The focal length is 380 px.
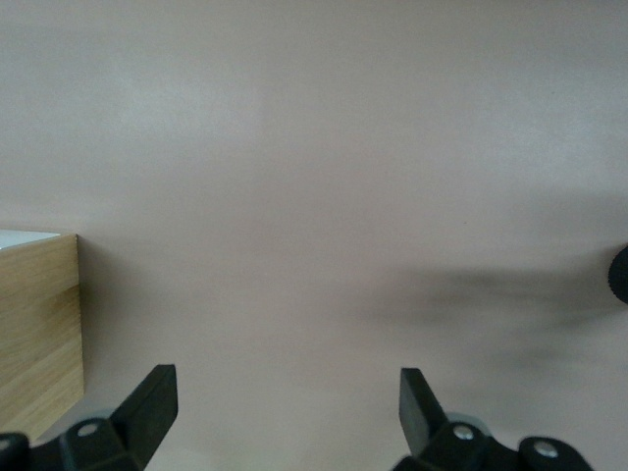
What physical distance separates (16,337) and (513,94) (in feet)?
2.24

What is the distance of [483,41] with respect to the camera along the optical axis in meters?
0.48

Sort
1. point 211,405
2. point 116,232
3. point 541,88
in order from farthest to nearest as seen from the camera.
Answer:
point 211,405 > point 116,232 > point 541,88

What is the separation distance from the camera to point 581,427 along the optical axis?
562 mm

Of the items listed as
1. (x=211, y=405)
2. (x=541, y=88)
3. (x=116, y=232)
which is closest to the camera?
(x=541, y=88)

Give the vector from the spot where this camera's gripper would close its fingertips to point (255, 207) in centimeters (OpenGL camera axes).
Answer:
(-7.3, 10.0, -36.0)

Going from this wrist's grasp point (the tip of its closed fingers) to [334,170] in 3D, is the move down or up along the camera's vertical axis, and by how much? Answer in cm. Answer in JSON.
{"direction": "up", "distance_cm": 15.0}

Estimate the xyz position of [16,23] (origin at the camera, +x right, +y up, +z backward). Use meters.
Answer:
(-0.393, 0.280, -0.495)

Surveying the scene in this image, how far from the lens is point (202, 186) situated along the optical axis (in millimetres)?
521

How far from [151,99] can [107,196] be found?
0.15 metres

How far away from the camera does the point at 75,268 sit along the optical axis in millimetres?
539

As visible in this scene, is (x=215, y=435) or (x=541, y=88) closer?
(x=541, y=88)

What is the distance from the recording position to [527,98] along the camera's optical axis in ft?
1.60

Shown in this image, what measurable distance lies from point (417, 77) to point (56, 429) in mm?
751

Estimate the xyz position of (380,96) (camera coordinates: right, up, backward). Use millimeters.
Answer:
(83, 183, -494)

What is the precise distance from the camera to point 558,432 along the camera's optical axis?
56.5 cm

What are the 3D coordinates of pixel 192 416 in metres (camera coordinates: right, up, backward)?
(-0.191, -0.277, -0.582)

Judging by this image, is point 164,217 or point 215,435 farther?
point 215,435

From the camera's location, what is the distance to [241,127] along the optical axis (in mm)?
506

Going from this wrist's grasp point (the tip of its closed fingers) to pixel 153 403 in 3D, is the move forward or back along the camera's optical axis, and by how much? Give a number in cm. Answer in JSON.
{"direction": "back", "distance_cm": 3.6}

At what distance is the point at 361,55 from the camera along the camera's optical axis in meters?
0.49

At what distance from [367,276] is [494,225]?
0.19 metres

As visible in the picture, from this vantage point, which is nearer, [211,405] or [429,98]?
[429,98]

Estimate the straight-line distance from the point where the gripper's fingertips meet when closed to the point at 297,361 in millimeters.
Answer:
415

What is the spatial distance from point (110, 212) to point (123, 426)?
1.599ft

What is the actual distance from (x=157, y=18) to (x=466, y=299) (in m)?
0.56

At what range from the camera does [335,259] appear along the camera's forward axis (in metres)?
0.53
